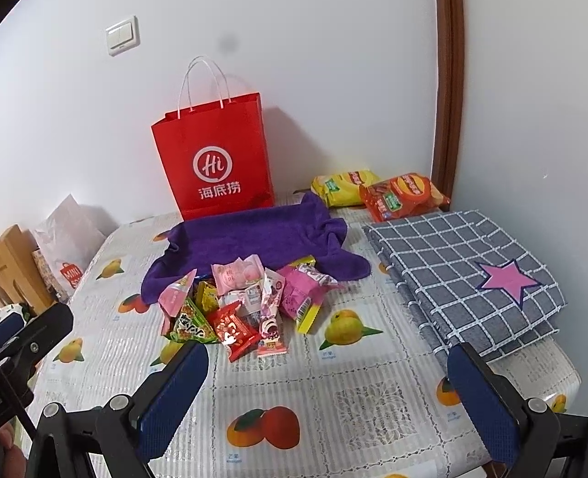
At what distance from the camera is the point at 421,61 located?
22.46 inches

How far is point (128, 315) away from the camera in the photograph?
0.435 m

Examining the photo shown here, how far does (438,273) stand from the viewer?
1.266ft

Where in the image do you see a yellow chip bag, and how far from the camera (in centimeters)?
(346, 186), 64.3 centimeters

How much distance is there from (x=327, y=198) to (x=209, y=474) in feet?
1.836

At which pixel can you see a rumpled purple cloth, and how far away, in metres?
(253,238), 0.576 metres

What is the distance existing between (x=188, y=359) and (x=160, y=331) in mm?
366

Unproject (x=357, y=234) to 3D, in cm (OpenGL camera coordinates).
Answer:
(12.6, 1.0, -55.0)

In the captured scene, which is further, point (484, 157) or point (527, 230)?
point (484, 157)

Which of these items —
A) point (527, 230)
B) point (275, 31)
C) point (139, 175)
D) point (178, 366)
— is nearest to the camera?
point (178, 366)

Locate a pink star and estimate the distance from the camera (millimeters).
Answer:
(510,280), 341 millimeters

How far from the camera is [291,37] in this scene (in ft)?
1.751

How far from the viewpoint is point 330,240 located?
492 mm

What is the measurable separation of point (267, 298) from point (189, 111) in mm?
475

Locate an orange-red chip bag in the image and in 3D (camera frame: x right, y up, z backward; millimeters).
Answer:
(402, 195), at (230, 96, -571)

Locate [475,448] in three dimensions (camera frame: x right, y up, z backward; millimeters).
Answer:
(185, -219, -187)

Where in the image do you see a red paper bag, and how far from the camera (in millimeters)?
(217, 161), 567 millimeters

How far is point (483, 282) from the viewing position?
353mm

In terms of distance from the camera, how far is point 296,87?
1.995 ft

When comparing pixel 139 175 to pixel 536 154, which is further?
pixel 139 175

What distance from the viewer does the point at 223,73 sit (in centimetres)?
56.9

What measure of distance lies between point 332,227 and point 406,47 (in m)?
0.510
